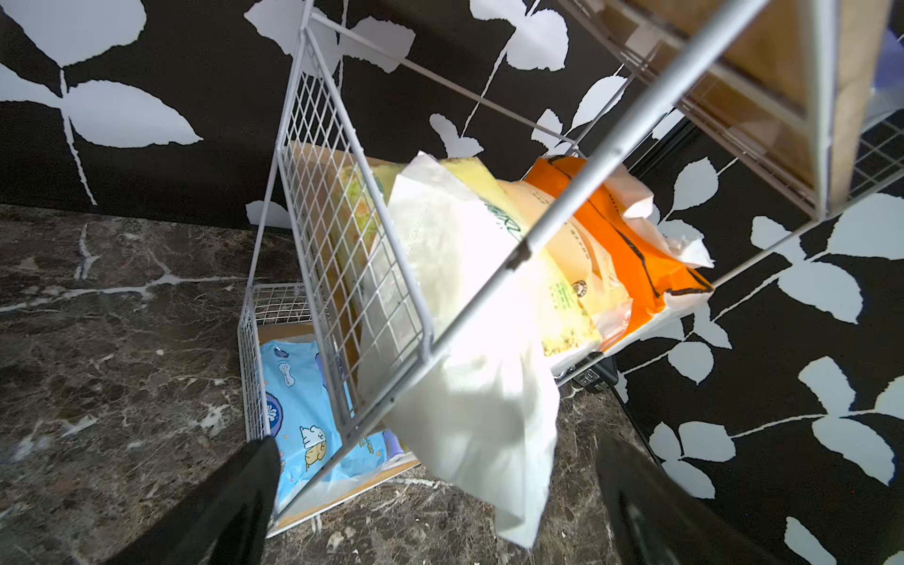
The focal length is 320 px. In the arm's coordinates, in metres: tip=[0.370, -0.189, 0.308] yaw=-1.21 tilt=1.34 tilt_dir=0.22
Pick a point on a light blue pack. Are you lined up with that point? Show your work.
Light blue pack: pixel (302, 428)
Where the gripper would land if lowered straight down: (444, 453)
Gap right in the image: about -0.016 m
Gap up in the image: about 0.090 m
Image right, in the arm's axes = (cos(yaw), sin(yaw)) = (cos(-1.21), sin(-1.21)) = (0.353, -0.936)
Image up, in the arm's axes = (-sin(yaw), cos(yaw)) = (0.936, 0.353)
Move = gap right * image right + gap up * image up = -0.016 * (0.353, -0.936) + 0.090 * (0.936, 0.353) = (0.079, 0.047) m
Target = tip + move = (0.370, -0.189) + (0.079, 0.047) = (0.449, -0.142) m
Distance to move = sqrt(0.079^2 + 0.047^2) = 0.092 m
Lined up (within 0.02 m)? 0.092 >= 0.02, so no
